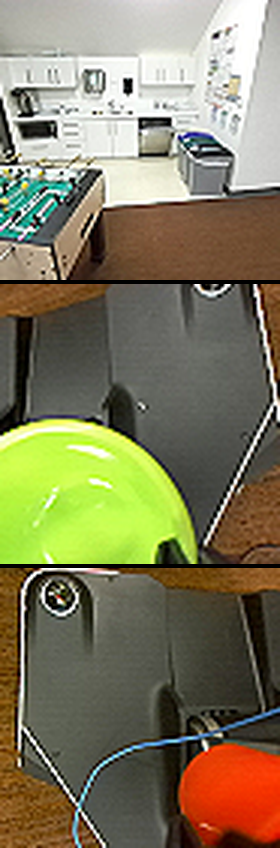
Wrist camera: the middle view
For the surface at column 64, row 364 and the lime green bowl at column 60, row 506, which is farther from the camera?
The surface at column 64, row 364
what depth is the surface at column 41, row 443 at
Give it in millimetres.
155 mm
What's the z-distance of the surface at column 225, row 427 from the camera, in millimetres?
398 mm
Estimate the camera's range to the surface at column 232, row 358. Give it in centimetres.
41.1 cm
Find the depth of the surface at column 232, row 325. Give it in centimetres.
41.7 cm
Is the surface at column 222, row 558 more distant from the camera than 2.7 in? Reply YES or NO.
YES
